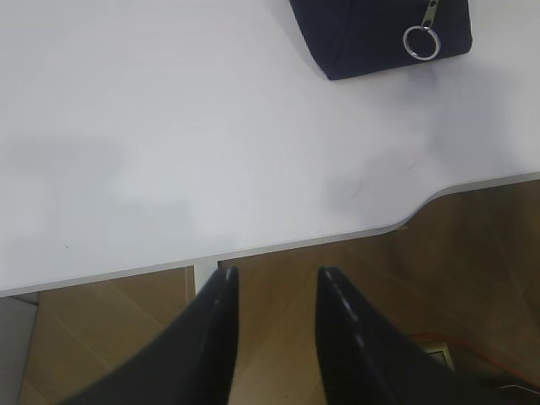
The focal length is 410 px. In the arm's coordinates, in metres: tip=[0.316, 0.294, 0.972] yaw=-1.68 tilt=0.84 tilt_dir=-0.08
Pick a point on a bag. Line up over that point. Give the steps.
Bag: at (355, 37)
Spot straight below the gripper: (287, 392)
Gap right in the picture ~ 0.062 m
Gap up in the picture ~ 0.247 m
Picture right, in the arm's axes = (cos(yaw), sin(yaw)) = (cos(-1.68), sin(-1.68)) = (-0.109, -0.994)
Picture up, in the arm's axes = (-sin(yaw), cos(yaw)) = (0.994, -0.109)
Move = gap right * picture right + gap up * picture up = 0.062 * (-0.109, -0.994) + 0.247 * (0.994, -0.109) = (0.239, -0.089) m
New position = tip + move = (0.316, 0.294) + (0.239, -0.089) = (0.555, 0.205) m
Length of the move = sqrt(0.239**2 + (-0.089)**2) = 0.255 m
Lined up before the move (within 0.02 m)? 0.255 >= 0.02, so no
